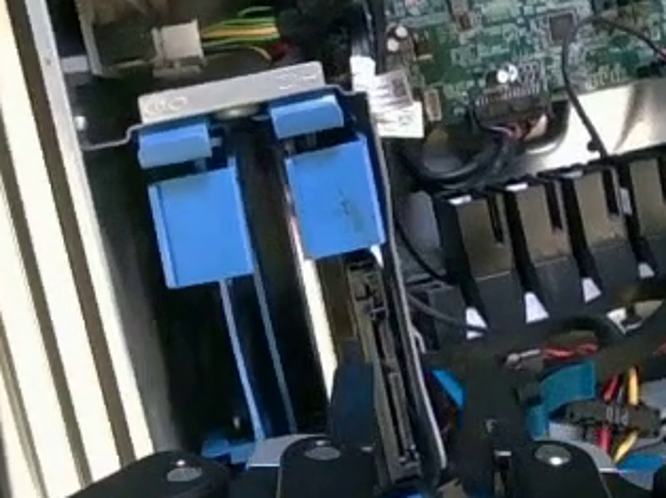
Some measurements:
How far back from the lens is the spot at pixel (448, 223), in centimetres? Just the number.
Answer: 29.1
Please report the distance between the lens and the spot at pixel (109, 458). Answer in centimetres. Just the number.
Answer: 36.8
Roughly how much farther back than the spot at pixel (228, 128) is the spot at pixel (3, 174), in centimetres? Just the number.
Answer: 13.3
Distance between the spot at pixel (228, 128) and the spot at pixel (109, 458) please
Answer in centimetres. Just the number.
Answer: 20.7
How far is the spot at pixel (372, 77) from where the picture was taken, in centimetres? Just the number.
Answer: 28.0
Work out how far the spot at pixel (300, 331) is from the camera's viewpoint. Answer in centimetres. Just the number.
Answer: 24.8
